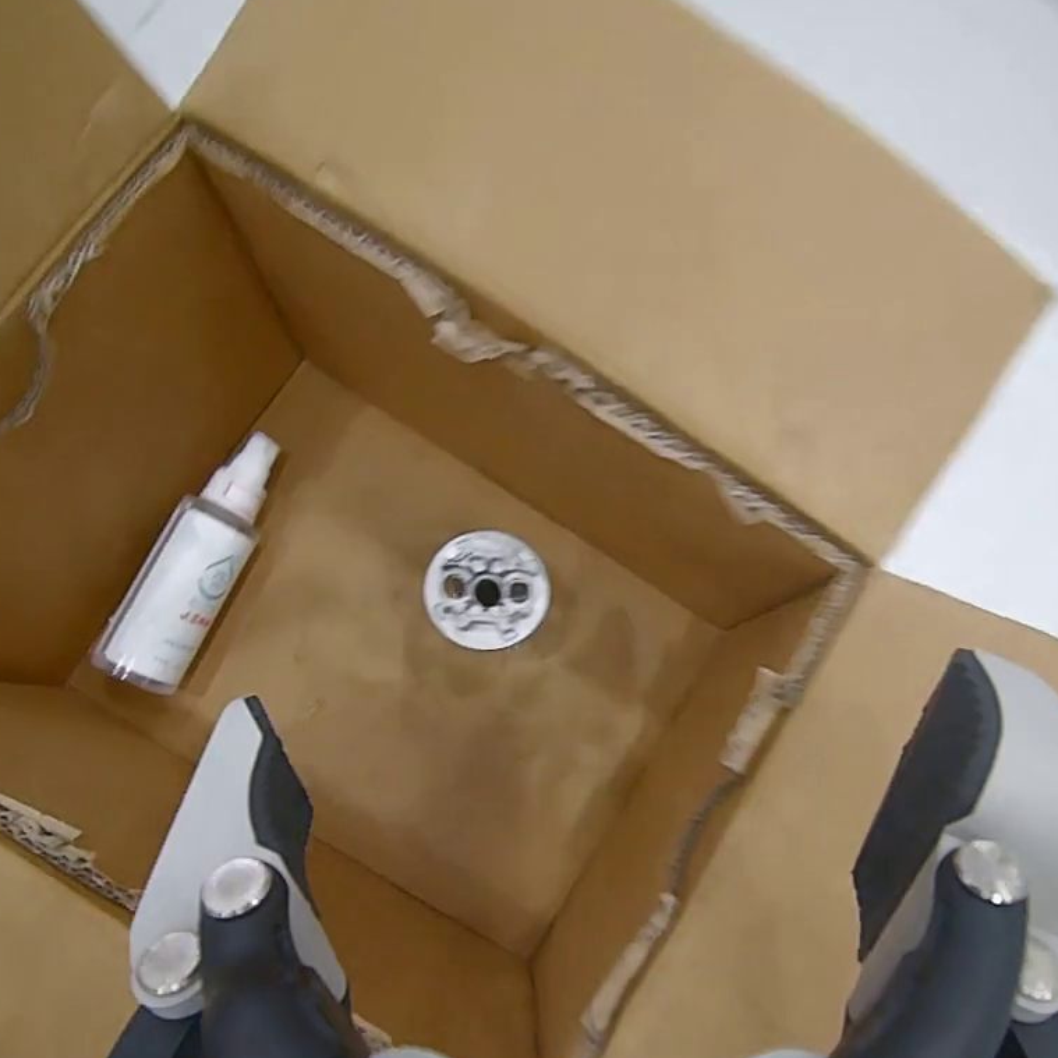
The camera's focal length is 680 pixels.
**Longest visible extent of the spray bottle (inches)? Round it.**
5

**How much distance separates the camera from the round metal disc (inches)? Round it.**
13

